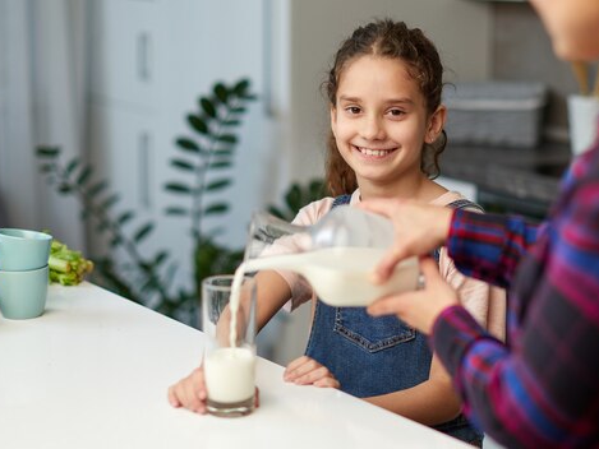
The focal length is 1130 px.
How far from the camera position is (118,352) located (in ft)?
5.59

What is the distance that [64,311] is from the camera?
1.91 meters

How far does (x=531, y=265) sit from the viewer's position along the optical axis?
1028 millimetres

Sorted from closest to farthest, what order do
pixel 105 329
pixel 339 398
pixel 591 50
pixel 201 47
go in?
pixel 591 50
pixel 339 398
pixel 105 329
pixel 201 47

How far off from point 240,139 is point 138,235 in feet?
1.59

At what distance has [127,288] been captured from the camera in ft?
11.8

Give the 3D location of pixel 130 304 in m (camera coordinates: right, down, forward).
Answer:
(-0.30, 0.14, 1.98)

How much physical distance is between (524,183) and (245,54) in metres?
1.03

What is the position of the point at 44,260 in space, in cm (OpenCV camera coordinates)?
(-43, 6, 188)

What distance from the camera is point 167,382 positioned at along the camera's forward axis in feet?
5.18

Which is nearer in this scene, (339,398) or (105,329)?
(339,398)

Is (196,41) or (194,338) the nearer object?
(194,338)

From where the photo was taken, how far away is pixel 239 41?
11.6 feet

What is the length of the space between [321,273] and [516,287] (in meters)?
0.32

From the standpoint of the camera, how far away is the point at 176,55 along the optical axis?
3.83 m

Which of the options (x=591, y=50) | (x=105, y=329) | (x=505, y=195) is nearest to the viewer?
(x=591, y=50)

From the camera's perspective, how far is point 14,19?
3.80m

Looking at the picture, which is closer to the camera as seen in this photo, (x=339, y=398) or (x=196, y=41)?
(x=339, y=398)

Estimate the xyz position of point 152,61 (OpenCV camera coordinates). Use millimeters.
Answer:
(-513, -569, 3954)

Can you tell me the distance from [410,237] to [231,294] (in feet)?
0.82

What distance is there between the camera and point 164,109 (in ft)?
12.9

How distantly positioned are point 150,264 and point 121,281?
0.13 m

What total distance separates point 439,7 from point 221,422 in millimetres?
2407
